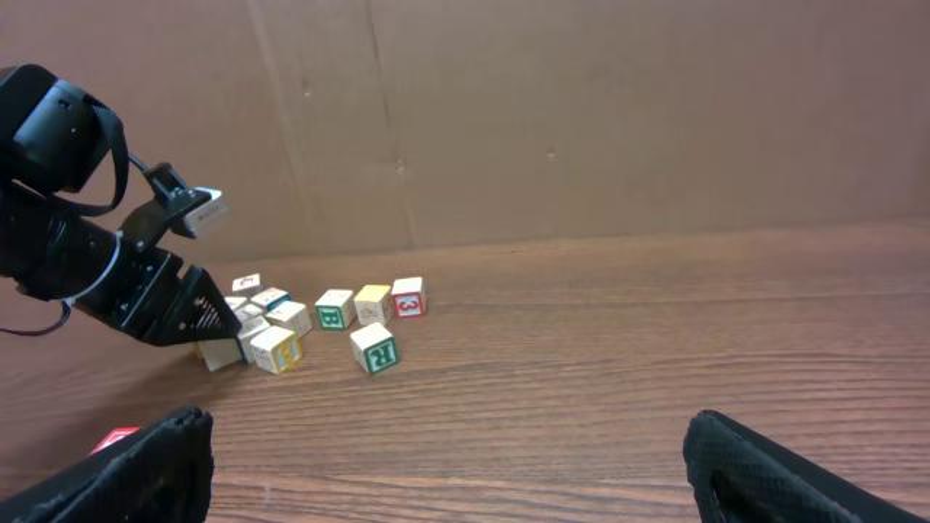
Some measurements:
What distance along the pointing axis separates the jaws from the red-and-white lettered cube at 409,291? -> Approximately 35 centimeters.
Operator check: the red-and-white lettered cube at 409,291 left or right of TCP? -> Confirmed: left.
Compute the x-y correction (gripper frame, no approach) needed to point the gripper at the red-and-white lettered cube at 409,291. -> It's 6 centimeters to the left and 16 centimeters down in the gripper's frame.
